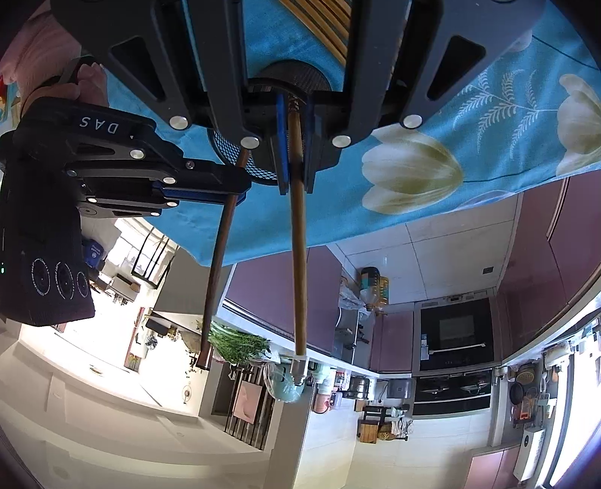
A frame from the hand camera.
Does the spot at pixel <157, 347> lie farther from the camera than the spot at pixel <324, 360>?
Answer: yes
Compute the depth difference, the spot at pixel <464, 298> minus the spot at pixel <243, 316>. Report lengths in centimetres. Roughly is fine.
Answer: about 103 cm
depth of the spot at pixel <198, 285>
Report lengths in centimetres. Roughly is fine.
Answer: about 83 cm
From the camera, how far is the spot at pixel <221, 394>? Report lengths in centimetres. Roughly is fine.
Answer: about 360 cm
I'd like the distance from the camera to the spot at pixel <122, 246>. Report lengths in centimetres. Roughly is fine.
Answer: about 287 cm
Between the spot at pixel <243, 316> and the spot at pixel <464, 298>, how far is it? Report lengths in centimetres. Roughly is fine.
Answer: about 213 cm
